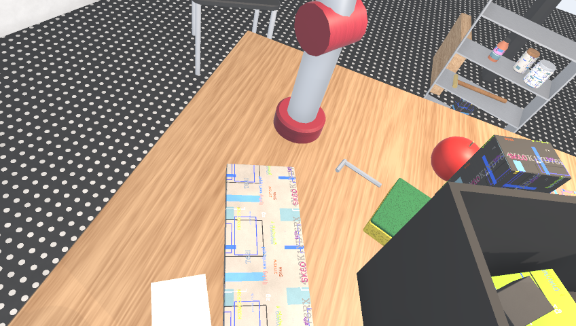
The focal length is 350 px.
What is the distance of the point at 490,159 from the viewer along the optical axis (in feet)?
1.541

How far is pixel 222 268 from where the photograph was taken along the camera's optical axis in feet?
1.440

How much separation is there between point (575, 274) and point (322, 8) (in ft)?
1.550

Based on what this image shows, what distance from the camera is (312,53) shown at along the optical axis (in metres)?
0.461

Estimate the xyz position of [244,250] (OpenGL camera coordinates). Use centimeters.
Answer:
(-5.4, -10.8, -43.2)

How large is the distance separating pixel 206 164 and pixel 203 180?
30 millimetres

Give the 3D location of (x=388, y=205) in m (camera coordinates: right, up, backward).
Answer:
(0.145, -0.061, -0.507)

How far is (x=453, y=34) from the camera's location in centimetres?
237.8

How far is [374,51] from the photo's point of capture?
2560 mm

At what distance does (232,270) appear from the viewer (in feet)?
1.360

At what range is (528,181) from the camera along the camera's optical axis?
452 mm

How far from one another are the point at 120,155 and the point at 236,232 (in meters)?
1.354

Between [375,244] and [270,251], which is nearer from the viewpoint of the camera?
[270,251]

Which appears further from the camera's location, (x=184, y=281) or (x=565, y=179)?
(x=565, y=179)

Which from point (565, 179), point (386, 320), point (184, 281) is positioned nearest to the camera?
point (386, 320)

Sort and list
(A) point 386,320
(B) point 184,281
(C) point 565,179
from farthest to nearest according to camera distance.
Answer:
(C) point 565,179, (B) point 184,281, (A) point 386,320

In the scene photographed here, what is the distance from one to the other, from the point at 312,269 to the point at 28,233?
132.1 cm

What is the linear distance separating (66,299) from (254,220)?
22.4 cm

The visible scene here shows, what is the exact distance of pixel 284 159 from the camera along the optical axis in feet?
1.851

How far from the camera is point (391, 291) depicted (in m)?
0.374

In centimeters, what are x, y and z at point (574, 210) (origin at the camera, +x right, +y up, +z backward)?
(26.4, -4.4, -32.6)

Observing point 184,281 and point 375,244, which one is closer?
point 184,281

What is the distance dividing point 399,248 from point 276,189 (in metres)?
0.191
